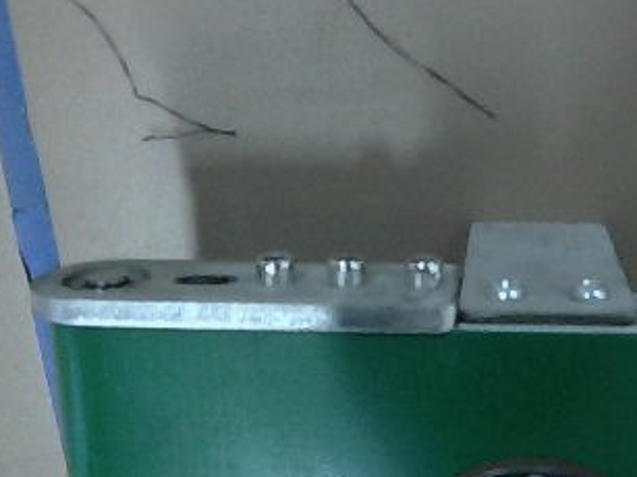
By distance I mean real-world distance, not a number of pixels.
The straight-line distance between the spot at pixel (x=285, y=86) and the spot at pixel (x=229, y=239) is 0.04 metres.
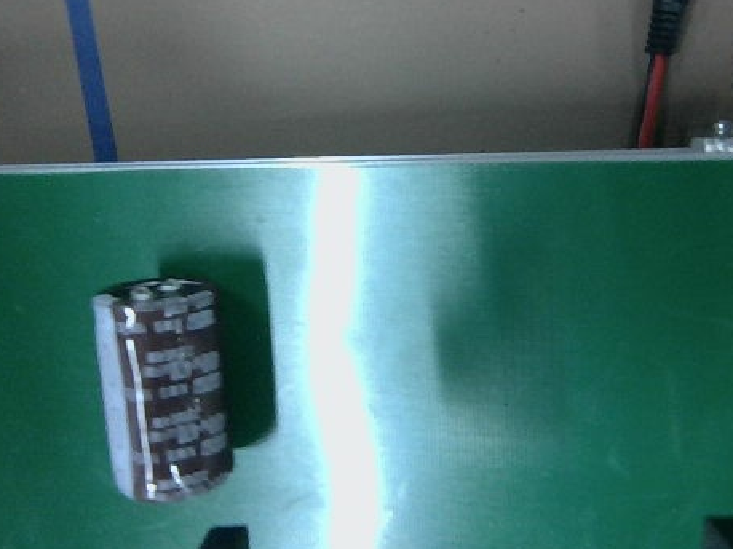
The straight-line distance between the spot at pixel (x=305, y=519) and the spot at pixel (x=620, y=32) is 0.17 metres.
